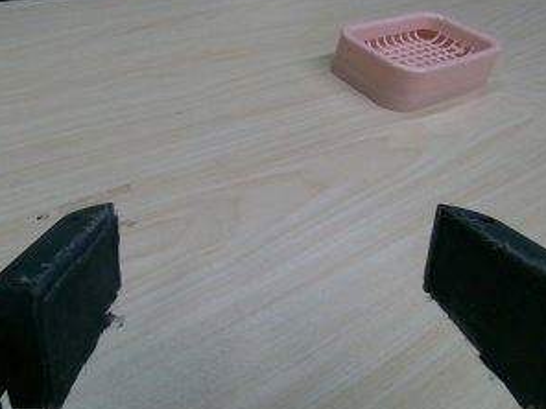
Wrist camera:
distance from camera to the point at (530, 174)?
Options: 3 inches | 6 inches | 11 inches
Answer:
11 inches
Let me know the depth of the point at (428, 93).
Options: 21 inches | 12 inches | 7 inches | 37 inches
Answer:
12 inches
Estimate the camera's range to the point at (373, 264).
Options: 8 inches | 4 inches | 16 inches
Answer:
8 inches
